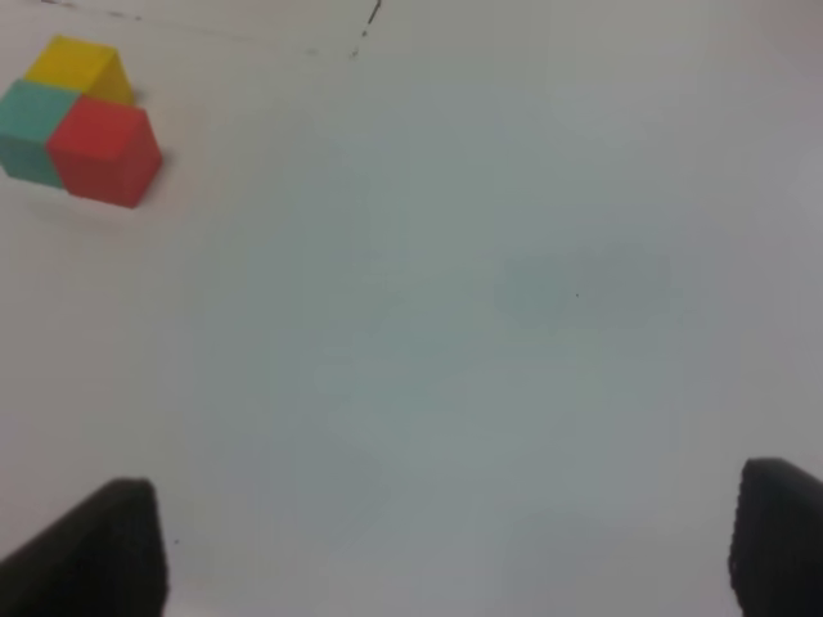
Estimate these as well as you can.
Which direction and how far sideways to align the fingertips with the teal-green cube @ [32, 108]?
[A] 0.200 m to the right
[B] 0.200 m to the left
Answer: B
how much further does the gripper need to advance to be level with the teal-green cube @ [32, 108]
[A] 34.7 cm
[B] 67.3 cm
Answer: A
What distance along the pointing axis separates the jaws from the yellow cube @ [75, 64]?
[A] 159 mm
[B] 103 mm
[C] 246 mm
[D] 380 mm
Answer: D
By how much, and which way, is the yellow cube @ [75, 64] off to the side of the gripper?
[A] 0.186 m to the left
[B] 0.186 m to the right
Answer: A
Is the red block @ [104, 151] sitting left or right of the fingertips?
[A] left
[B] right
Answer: A
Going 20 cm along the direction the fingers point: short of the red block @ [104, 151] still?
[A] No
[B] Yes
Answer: B
